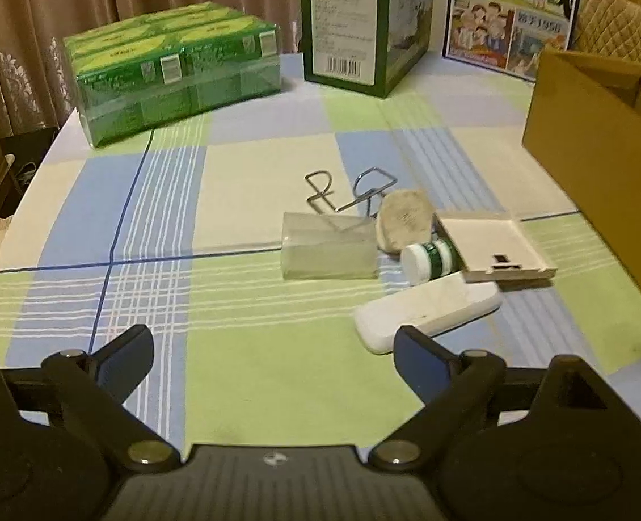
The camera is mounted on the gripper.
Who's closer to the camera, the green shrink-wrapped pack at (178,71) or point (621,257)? point (621,257)
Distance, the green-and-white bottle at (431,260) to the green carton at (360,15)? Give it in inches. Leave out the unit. 13.9
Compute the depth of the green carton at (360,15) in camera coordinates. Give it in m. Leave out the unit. 0.473
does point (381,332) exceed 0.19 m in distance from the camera Yes
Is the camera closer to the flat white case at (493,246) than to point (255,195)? Yes
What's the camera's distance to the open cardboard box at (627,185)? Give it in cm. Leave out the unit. 31.1
